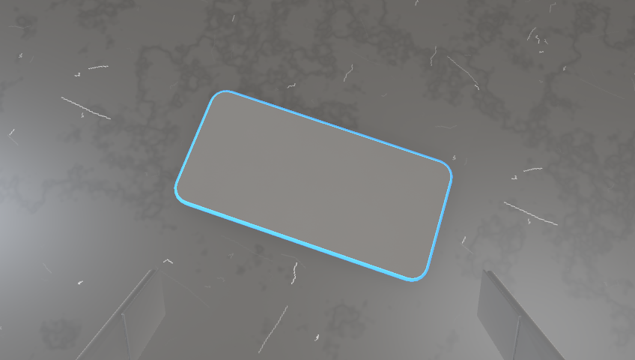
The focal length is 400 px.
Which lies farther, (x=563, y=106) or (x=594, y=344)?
(x=563, y=106)

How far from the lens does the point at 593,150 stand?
0.263 meters

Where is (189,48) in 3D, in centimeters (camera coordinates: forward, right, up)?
(26.8, -8.6, 8.8)

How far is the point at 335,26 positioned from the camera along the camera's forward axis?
27.5 cm

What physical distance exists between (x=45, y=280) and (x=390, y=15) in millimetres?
275

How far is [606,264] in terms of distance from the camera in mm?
248

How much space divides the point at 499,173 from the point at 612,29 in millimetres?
138

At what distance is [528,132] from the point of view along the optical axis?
264 millimetres

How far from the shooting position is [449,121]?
264 mm

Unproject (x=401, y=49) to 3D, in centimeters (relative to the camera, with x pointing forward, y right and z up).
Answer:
(27.3, 5.7, 8.8)

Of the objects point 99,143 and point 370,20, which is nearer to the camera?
point 99,143

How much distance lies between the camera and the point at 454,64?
0.893 ft

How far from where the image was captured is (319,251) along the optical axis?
0.799ft

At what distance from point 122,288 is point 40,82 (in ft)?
0.472

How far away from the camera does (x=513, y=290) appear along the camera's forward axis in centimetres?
24.3

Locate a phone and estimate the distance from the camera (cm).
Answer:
(316, 184), 24.4 cm

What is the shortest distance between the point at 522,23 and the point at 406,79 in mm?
94
